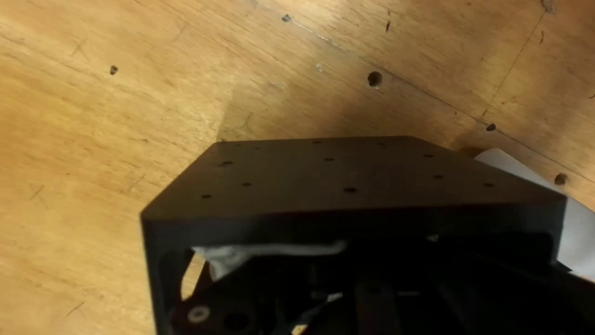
Point (62, 309) sits twenty-five centimetres from the camera.
The camera sees point (124, 77) at a depth of twenty-two centimetres.
Relative to the camera, point (173, 86) sits at a depth of twenty-two centimetres.
In this image, the depth of point (36, 270) is roughly twenty-four centimetres.
Point (126, 285) and point (180, 79) are sixteen centimetres apart.
In camera coordinates, point (180, 79) has a depth of twenty-two centimetres.
